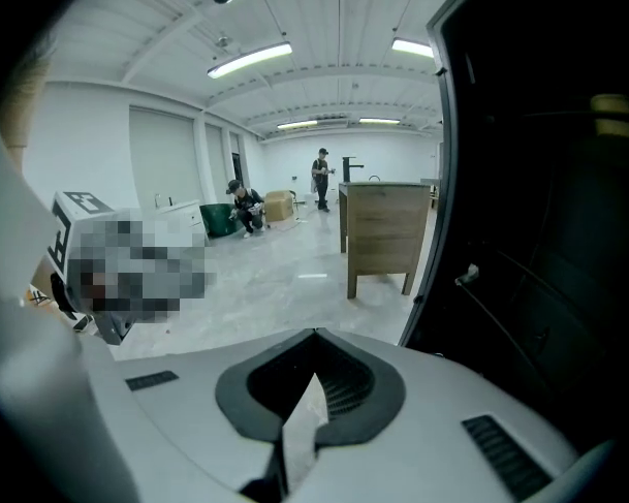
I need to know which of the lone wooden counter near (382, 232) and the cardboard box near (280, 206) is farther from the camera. cardboard box
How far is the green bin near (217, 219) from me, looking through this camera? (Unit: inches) 95.3
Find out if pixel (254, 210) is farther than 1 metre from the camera yes
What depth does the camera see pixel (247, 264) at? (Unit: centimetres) 157.7
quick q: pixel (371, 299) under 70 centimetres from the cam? no
